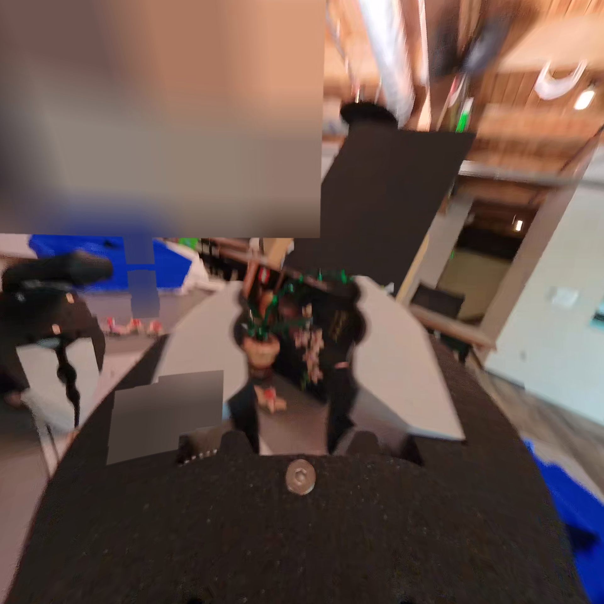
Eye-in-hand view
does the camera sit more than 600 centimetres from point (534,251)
No
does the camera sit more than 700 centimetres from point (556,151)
No
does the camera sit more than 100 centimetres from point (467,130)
No
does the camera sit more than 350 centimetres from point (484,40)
No
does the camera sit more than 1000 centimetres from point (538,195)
No
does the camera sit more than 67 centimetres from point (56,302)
No
